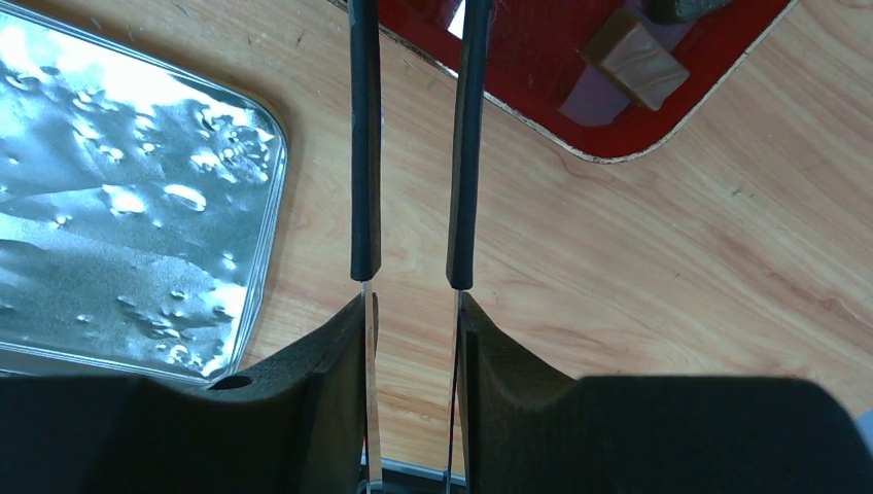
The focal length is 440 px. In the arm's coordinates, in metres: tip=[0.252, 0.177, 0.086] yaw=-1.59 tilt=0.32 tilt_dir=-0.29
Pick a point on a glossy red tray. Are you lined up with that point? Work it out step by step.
Glossy red tray: at (556, 93)
Spot straight below the gripper: (407, 207)
Error right in the picture ~ 0.062 m
Error up in the picture ~ 0.052 m
Picture right, in the arm's axes = (cos(yaw), sin(yaw)) = (cos(-1.59), sin(-1.59)) = (-0.019, -1.000)
Picture up, in the arm's axes = (-sin(yaw), cos(yaw)) = (1.000, -0.019)
Move = error right * picture right + error up * picture up = 0.062 * (-0.019, -1.000) + 0.052 * (1.000, -0.019) = (0.051, -0.063) m
New position = tip + move = (0.252, 0.177) + (0.051, -0.063) = (0.303, 0.114) m
Distance to move = sqrt(0.051**2 + (-0.063)**2) = 0.081 m
Lined up (within 0.02 m)? 0.081 >= 0.02, so no
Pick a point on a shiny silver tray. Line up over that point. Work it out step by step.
Shiny silver tray: at (143, 153)
Spot straight below the gripper: (407, 207)
Error right in the picture ~ -0.108 m
Error up in the picture ~ 0.031 m
Picture right, in the arm's axes = (cos(yaw), sin(yaw)) = (cos(-1.59), sin(-1.59)) = (-0.019, -1.000)
Picture up, in the arm's axes = (-sin(yaw), cos(yaw)) = (1.000, -0.019)
Move = error right * picture right + error up * picture up = -0.108 * (-0.019, -1.000) + 0.031 * (1.000, -0.019) = (0.033, 0.107) m
New position = tip + move = (0.252, 0.177) + (0.033, 0.107) = (0.285, 0.284) m
Distance to move = sqrt(0.033**2 + 0.107**2) = 0.112 m
Lined up already (within 0.02 m)? 0.112 >= 0.02, so no
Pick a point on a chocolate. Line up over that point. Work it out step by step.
Chocolate: at (623, 50)
Spot straight below the gripper: (407, 207)
Error right in the picture ~ 0.079 m
Error up in the picture ~ 0.072 m
Picture right, in the arm's axes = (cos(yaw), sin(yaw)) = (cos(-1.59), sin(-1.59)) = (-0.019, -1.000)
Picture up, in the arm's axes = (-sin(yaw), cos(yaw)) = (1.000, -0.019)
Move = error right * picture right + error up * picture up = 0.079 * (-0.019, -1.000) + 0.072 * (1.000, -0.019) = (0.070, -0.080) m
New position = tip + move = (0.252, 0.177) + (0.070, -0.080) = (0.322, 0.097) m
Distance to move = sqrt(0.070**2 + (-0.080)**2) = 0.106 m
Lined up already (within 0.02 m)? 0.106 >= 0.02, so no
